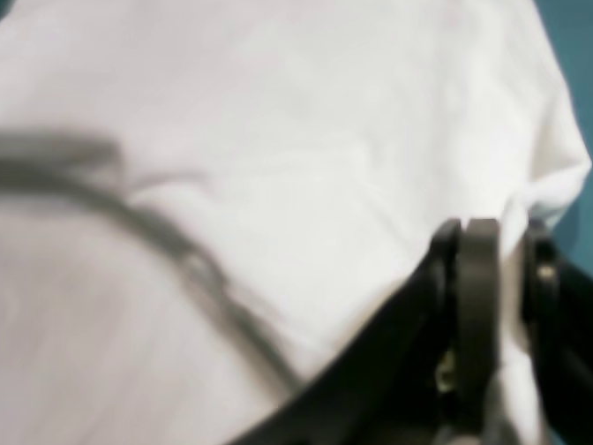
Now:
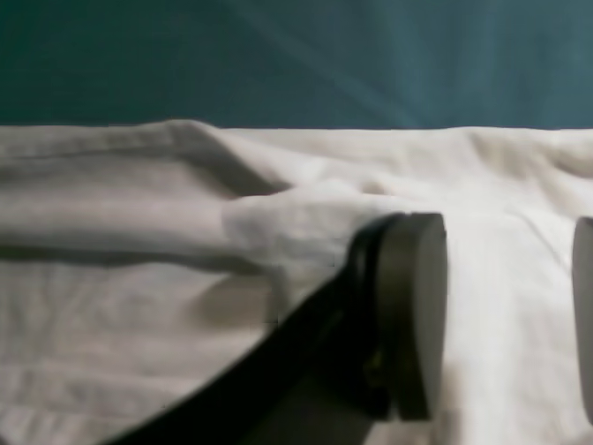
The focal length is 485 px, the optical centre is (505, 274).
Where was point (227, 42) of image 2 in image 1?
out of view
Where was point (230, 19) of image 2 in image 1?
out of view
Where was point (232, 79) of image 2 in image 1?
out of view
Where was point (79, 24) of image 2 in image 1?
out of view
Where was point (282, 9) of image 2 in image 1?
out of view
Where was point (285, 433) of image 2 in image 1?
on the gripper
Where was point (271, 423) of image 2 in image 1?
on the gripper
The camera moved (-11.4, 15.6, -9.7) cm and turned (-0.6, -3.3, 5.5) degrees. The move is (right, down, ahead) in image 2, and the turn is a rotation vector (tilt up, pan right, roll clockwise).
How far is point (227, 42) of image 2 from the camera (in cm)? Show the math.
Match in image 1: out of view, so can't triangulate
Depth by eye ~ 30.6 cm
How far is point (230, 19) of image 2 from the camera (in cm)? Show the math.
Match in image 1: out of view, so can't triangulate
Depth by eye ~ 31.1 cm
